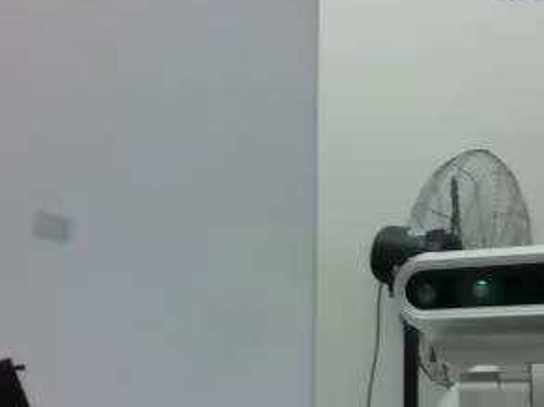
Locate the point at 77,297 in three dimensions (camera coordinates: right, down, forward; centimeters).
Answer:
(-14.9, 7.2, 86.4)

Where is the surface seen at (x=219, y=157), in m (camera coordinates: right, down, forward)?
(-0.039, -0.034, 0.852)

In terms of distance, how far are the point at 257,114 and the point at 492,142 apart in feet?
6.586

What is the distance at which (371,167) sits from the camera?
282.0 centimetres

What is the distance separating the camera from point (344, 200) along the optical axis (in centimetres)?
283.1

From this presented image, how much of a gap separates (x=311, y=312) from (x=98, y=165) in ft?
0.647

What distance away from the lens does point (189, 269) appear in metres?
0.853

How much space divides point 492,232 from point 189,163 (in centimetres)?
199.5

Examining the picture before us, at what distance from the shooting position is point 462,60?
278.8 cm

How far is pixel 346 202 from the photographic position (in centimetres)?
283.0

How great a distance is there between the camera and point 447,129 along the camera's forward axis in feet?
9.164

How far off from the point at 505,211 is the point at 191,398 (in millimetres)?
2009

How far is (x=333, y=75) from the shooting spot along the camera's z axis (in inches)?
111.42

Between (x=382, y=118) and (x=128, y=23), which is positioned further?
(x=382, y=118)

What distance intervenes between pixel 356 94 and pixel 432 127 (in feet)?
0.669

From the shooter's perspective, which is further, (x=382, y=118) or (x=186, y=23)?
(x=382, y=118)

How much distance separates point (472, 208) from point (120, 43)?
200.1cm

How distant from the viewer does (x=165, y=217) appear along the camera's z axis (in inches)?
33.71

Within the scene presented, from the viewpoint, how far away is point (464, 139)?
2.788 meters

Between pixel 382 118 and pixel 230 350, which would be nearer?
pixel 230 350

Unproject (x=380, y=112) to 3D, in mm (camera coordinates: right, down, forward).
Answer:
(264, -221, 2814)
